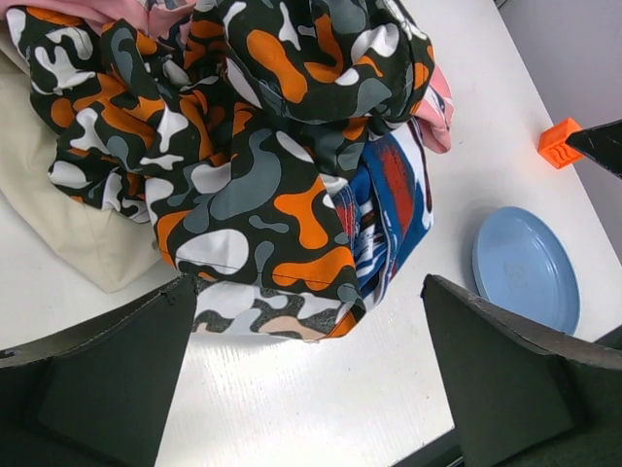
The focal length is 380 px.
[request] Can you tell me which is farther away, the surface at (145, 350) or the surface at (56, 393)?
A: the surface at (145, 350)
B: the surface at (56, 393)
[reply] A
[request] What's the camera's distance to the surface at (60, 158)?
A: 27.9 cm
B: 13.9 cm
[reply] A
[request] How much depth separates the surface at (419, 152) from the surface at (449, 61)?
A: 30.4 cm
B: 188.6 cm
C: 55.9 cm
D: 102.7 cm
[reply] A
[request] what depth is the surface at (245, 320) at
A: 101.7 cm
B: 50.8 cm
C: 12.7 cm
D: 25.4 cm
[reply] D
[request] Guess how far the surface at (259, 242) is from the lens.
A: 11.1 cm
B: 23.4 cm
[reply] B
[request] How far from the surface at (259, 242) is the surface at (60, 158)?
A: 17.1 cm
B: 30.0 cm
[reply] A
